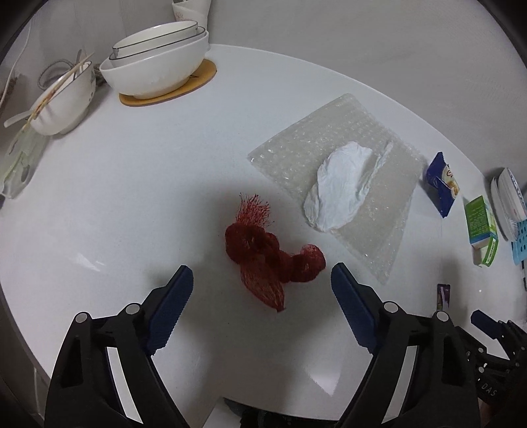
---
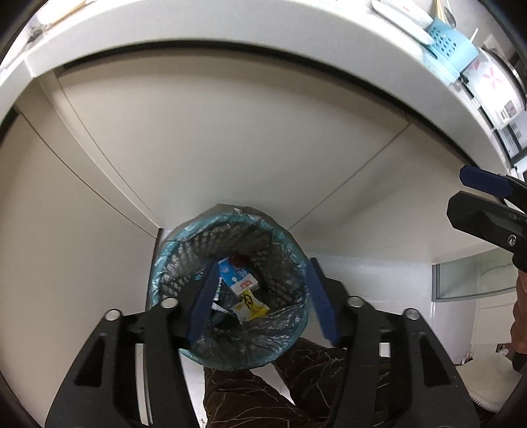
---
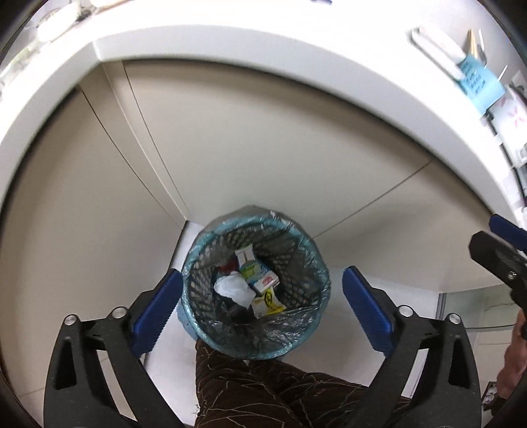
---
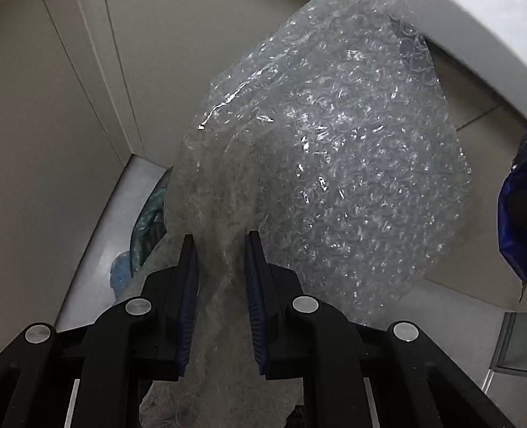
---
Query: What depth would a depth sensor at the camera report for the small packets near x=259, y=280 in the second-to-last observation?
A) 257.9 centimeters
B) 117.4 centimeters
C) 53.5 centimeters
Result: C)
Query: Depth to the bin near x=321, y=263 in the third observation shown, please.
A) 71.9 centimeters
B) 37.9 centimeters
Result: B)
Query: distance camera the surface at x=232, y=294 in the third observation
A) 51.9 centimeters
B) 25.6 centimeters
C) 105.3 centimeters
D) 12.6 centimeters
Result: A)
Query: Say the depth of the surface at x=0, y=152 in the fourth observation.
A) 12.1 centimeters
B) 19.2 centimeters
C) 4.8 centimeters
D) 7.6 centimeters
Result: B)
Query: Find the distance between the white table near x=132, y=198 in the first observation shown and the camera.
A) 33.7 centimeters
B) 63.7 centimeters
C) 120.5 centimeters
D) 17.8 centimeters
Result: D)
